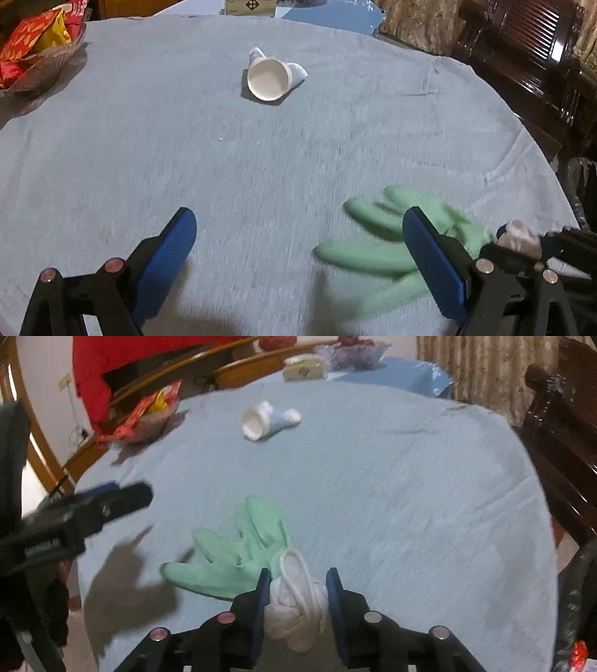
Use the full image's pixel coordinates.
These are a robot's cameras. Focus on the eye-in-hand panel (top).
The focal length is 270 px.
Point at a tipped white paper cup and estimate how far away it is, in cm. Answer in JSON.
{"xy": [272, 77], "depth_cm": 30.5}
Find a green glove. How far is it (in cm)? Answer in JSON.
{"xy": [368, 250], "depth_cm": 18.5}
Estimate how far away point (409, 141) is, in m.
0.293
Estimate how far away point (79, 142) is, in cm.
23.6
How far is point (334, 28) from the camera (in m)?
0.576
